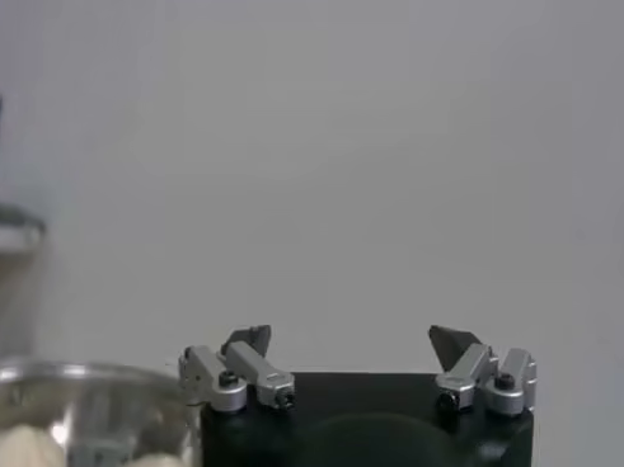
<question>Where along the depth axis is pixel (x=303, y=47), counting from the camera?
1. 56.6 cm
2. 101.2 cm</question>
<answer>1</answer>
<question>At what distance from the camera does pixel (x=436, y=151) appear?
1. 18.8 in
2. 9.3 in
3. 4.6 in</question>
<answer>1</answer>
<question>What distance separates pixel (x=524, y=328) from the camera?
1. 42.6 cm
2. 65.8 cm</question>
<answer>1</answer>
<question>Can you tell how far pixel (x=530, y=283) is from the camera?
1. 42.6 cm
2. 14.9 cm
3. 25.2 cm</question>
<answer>1</answer>
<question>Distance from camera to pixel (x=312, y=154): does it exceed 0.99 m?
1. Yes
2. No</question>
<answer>2</answer>
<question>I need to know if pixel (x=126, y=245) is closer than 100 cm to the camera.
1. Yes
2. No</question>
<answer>1</answer>
